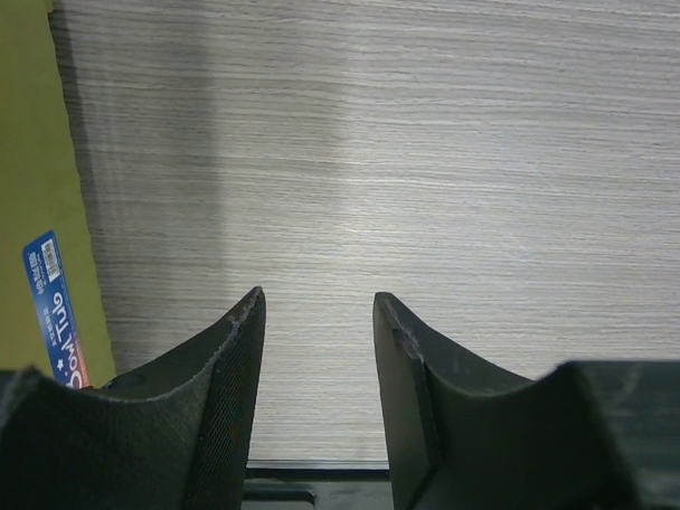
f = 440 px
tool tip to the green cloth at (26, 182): 0.136 metres
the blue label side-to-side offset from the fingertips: 0.124 metres to the left
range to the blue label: 0.191 metres
